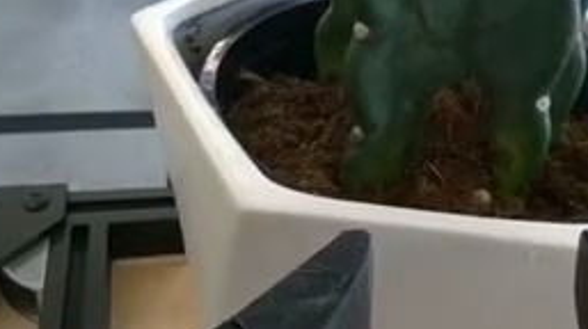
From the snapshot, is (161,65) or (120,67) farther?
(120,67)

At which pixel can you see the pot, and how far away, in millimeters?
[428, 270], 138 millimeters

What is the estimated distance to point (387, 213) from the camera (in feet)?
0.437

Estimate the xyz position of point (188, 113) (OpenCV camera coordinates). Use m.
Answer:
(-0.020, -0.010, 0.152)

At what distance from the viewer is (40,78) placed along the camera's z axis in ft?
6.186

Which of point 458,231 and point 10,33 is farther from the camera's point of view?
point 10,33

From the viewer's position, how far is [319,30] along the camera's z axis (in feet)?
0.619

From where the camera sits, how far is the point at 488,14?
0.487 feet

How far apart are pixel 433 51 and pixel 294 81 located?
0.184ft

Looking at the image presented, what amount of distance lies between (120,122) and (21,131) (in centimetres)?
20.2

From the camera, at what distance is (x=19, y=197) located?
0.305 m

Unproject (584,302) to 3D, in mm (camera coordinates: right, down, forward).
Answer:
(39, 19, 95)

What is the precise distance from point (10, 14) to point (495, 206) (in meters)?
2.146

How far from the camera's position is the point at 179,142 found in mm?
163

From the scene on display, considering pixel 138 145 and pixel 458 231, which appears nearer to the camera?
pixel 458 231

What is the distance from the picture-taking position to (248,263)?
0.140m

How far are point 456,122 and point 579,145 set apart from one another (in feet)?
0.130

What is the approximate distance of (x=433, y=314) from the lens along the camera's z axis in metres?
0.146
